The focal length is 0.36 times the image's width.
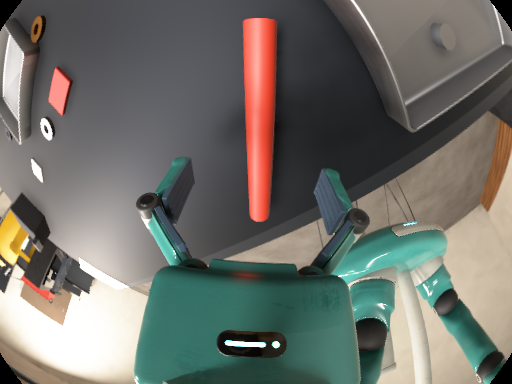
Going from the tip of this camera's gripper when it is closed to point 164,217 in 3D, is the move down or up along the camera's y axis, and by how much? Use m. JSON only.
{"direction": "down", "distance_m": 0.026}

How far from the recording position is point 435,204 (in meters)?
1.453

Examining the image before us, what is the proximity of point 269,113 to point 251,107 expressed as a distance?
0.016 m

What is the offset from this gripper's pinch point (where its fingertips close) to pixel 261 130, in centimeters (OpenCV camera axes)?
(0.5, -4.0, 1.6)

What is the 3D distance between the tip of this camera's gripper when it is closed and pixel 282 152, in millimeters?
72

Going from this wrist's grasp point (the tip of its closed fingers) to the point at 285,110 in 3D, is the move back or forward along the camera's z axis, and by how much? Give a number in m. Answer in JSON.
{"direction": "forward", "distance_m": 0.027}

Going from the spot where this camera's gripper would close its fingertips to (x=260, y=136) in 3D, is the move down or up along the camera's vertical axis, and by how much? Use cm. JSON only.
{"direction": "up", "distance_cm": 3.6}

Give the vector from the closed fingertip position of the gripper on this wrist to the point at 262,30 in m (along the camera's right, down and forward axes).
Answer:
(0.005, -0.102, -0.041)

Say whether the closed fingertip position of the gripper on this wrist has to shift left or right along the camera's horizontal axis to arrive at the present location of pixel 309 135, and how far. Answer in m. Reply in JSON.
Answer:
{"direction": "right", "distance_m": 0.056}

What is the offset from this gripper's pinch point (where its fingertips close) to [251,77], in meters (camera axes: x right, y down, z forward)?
(-0.004, -0.075, -0.014)

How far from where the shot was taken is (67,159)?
0.195m

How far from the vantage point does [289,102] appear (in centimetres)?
15.6

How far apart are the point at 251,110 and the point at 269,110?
1.5 cm

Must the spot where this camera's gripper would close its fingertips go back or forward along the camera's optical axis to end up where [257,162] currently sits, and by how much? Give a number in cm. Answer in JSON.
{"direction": "forward", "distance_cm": 3.9}

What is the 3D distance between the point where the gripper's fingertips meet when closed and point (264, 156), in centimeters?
4.1

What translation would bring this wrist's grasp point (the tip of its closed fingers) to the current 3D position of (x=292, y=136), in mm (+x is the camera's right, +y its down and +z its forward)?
(38, -44, 45)

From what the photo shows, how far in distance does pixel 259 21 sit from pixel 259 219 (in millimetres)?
213

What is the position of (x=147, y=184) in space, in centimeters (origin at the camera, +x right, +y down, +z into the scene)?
(-15.7, -1.1, 23.1)

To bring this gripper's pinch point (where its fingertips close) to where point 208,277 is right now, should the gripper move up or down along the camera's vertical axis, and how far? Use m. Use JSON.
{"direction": "down", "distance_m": 0.040}

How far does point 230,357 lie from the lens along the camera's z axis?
34 mm
